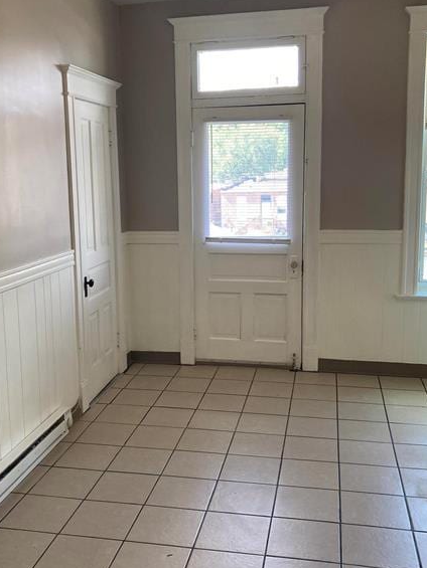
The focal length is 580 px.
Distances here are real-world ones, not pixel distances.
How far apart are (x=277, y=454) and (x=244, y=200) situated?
1942mm

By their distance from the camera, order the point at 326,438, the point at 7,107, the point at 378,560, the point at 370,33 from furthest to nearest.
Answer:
the point at 370,33 > the point at 326,438 > the point at 7,107 > the point at 378,560

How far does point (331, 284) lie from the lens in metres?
4.41

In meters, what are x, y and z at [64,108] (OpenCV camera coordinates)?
(-0.89, -1.05, 3.42)

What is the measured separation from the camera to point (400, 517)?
268 centimetres

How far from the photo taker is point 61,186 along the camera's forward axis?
3.43 meters

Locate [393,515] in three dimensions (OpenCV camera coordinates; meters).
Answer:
(0.81, 1.05, 2.69)

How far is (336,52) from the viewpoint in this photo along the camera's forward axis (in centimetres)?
411

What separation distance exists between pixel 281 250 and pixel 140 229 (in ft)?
3.71

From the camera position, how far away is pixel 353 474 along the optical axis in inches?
120

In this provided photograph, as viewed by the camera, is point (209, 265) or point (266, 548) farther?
point (209, 265)

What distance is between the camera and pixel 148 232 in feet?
15.1

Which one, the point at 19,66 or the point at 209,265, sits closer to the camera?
the point at 19,66

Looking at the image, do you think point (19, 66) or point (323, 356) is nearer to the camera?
point (19, 66)

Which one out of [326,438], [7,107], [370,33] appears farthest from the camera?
[370,33]

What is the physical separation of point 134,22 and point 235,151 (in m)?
1.25

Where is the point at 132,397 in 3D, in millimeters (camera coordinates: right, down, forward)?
(-569, 796, 4084)

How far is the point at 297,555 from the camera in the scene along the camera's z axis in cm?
242

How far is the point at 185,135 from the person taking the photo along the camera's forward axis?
4.39 m

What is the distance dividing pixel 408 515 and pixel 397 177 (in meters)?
2.38

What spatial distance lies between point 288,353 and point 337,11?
2.53 m

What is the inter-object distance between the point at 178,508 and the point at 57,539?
22.0 inches

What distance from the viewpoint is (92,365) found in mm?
4006
